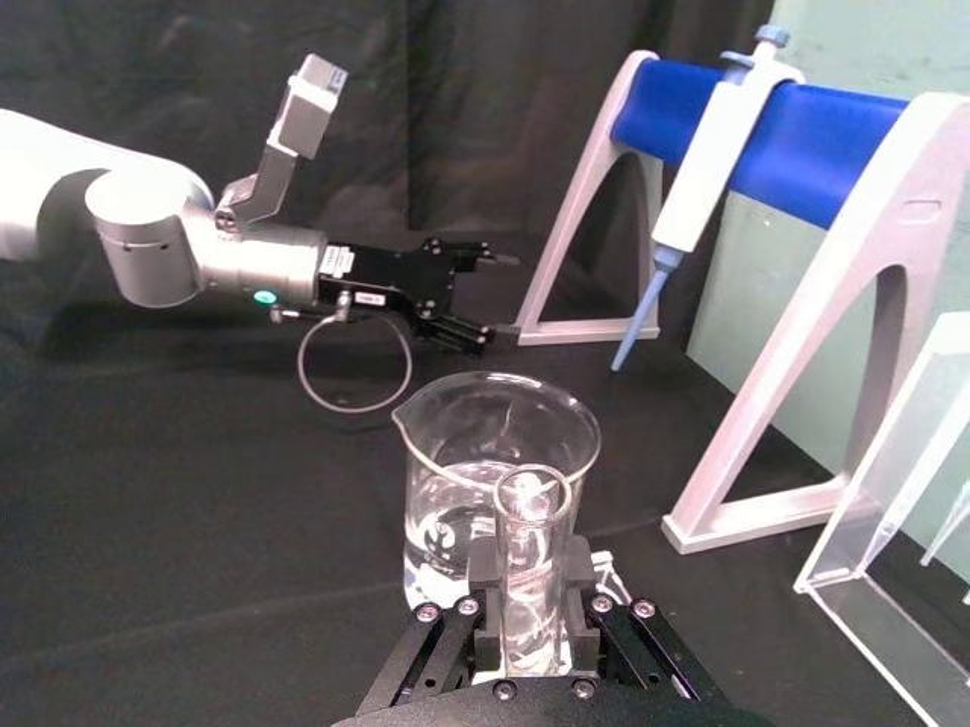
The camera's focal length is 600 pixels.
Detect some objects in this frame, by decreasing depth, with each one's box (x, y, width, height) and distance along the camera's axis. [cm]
- white blue pipette: [611, 26, 194, 345], 35.5 cm
- glass beaker: [393, 371, 209, 236], 32.3 cm

